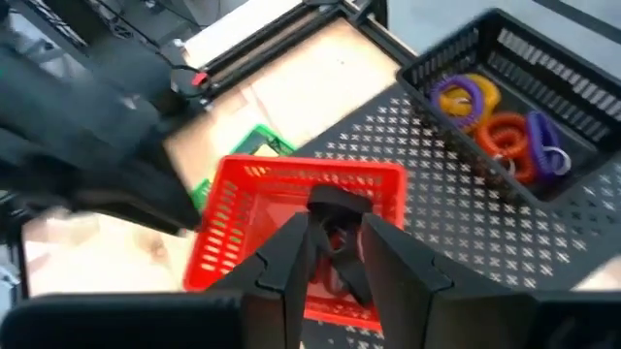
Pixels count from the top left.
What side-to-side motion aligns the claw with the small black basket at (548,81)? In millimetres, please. From here, 193 mm to the right.
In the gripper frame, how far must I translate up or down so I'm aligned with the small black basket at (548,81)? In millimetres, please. You'd move 35 mm up.
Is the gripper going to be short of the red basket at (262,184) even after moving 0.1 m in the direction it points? Yes.
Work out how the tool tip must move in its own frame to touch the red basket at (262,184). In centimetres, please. It's 5.3 cm to the left, 5.5 cm down and 16.9 cm forward.
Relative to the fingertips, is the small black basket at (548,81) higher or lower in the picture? The small black basket at (548,81) is higher in the picture.
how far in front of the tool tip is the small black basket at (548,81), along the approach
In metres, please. 0.181 m.
